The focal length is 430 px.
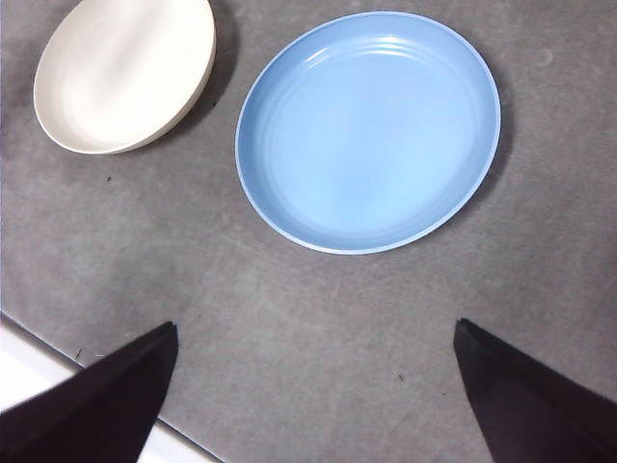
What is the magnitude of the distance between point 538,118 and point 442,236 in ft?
0.370

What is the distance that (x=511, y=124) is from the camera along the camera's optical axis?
1.066 feet

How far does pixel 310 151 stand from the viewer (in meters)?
0.357

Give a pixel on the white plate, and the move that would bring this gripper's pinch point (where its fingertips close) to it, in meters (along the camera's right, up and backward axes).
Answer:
[123,72], offset (-0.192, 0.186, -0.312)

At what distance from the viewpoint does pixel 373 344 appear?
12.08 inches

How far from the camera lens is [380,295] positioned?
0.315 metres

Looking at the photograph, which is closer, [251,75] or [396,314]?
[396,314]

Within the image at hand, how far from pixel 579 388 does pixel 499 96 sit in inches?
11.66

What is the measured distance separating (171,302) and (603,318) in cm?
31.1

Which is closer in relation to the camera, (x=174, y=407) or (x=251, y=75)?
(x=174, y=407)

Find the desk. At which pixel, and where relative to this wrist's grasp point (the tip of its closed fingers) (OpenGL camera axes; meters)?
(318,329), offset (0.001, -0.043, -0.197)

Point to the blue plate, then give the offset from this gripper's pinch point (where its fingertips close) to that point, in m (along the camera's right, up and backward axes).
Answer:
[368, 130], offset (0.041, 0.110, -0.227)

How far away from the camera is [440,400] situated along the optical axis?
11.24 inches

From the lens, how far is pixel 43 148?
0.450m

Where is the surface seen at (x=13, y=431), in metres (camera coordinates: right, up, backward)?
(-0.050, -0.033, -0.071)

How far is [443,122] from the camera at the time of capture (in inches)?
13.11

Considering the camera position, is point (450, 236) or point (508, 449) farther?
point (450, 236)

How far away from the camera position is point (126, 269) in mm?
379

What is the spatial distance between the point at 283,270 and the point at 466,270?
0.135 meters

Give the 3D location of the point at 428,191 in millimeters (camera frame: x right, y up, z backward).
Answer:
(83, 29, -322)
